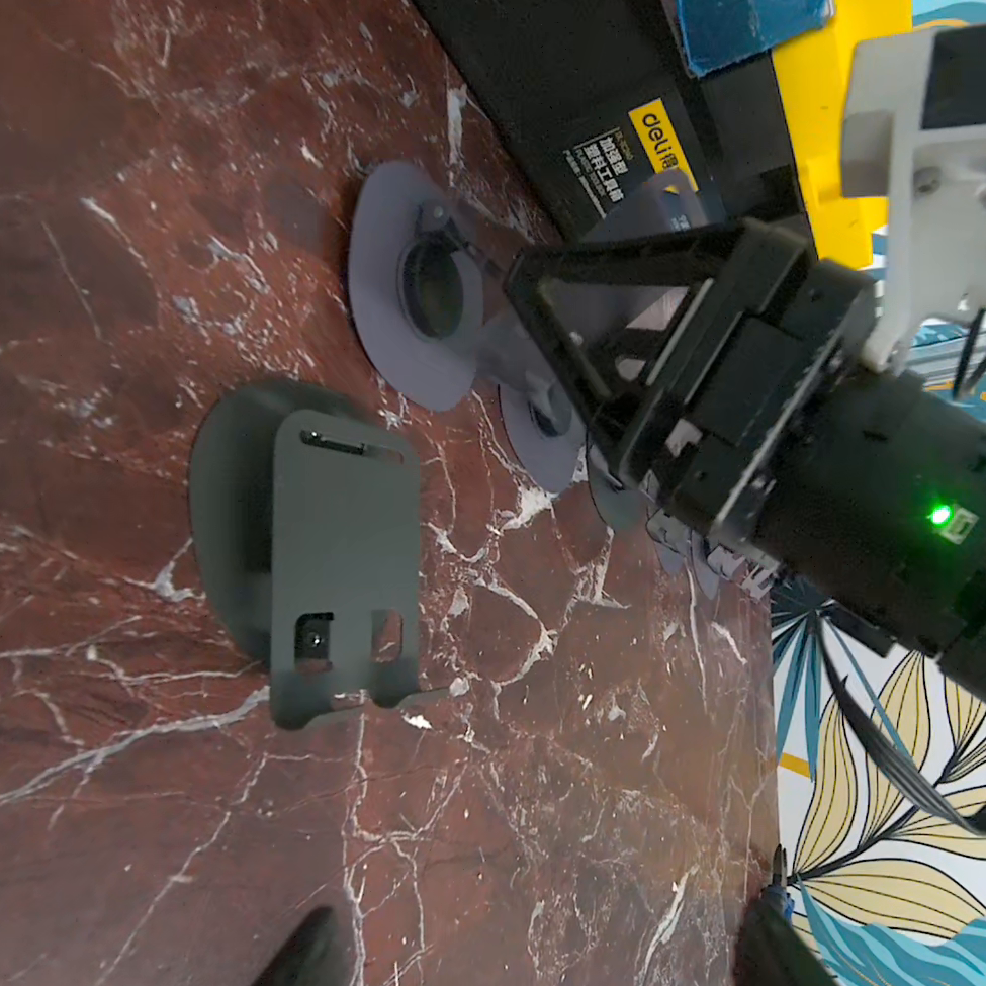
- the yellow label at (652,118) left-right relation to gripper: right
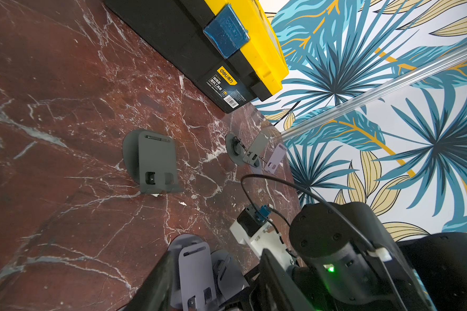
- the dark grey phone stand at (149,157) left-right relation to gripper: left
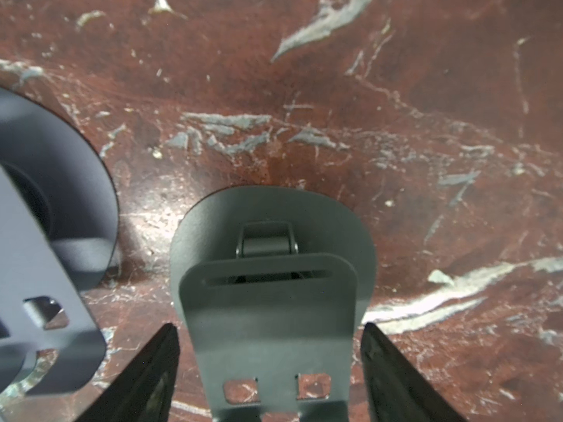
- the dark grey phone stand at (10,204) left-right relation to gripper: left
